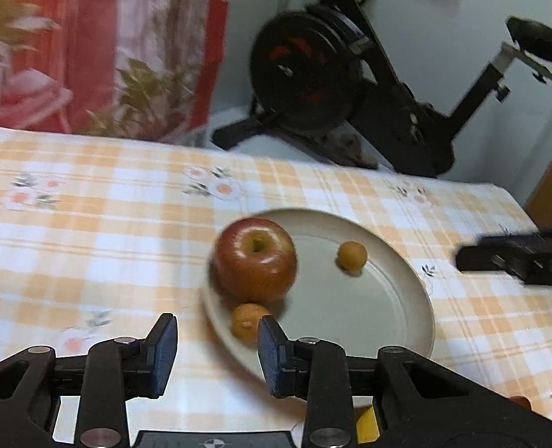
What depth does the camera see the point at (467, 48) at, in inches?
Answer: 47.5
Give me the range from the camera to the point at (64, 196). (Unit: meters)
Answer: 0.341
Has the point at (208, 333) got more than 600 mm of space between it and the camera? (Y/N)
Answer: N
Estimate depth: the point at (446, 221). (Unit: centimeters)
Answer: 48.8
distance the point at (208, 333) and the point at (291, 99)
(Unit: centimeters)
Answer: 127.5
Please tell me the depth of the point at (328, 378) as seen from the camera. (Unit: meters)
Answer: 0.086
